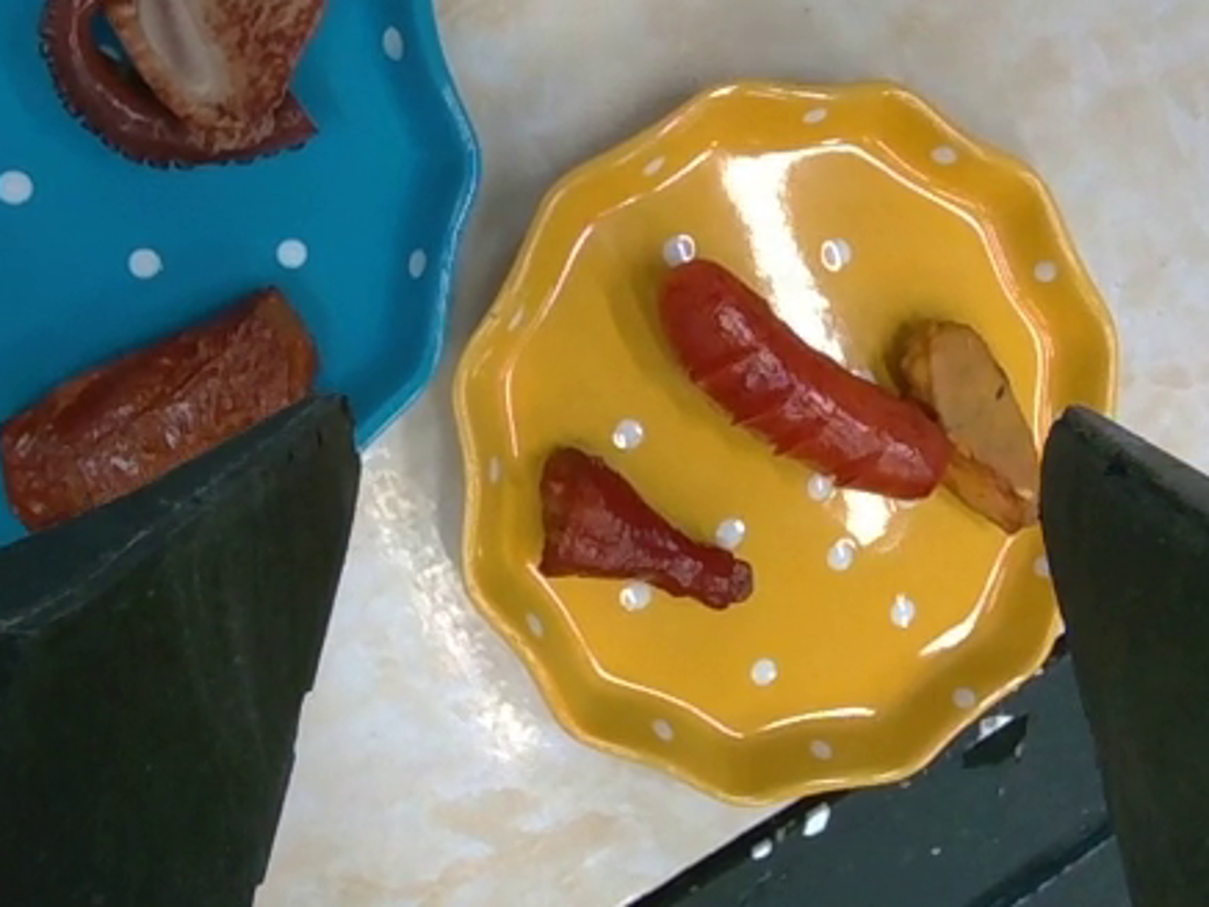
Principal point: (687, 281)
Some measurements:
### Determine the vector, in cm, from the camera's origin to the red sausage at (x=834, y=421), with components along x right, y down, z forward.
(3.8, 3.6, 30.8)

